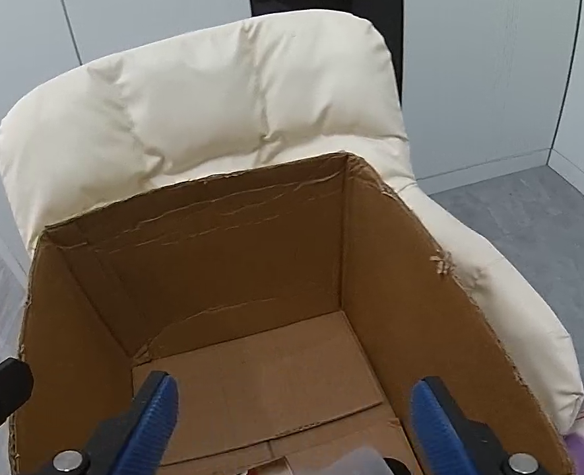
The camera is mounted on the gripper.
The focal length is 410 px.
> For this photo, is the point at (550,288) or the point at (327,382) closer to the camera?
The point at (327,382)
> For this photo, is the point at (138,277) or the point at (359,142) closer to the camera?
The point at (138,277)
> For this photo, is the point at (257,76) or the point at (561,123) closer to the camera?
The point at (257,76)
